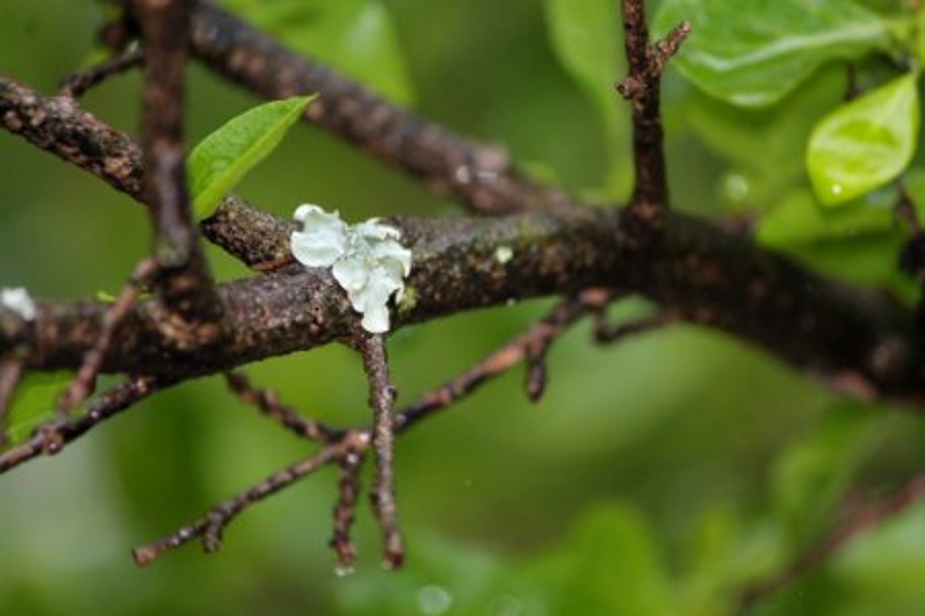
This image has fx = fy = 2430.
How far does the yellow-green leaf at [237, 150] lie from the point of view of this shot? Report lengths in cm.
29.7 cm
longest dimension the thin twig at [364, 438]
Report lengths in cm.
7.8 cm
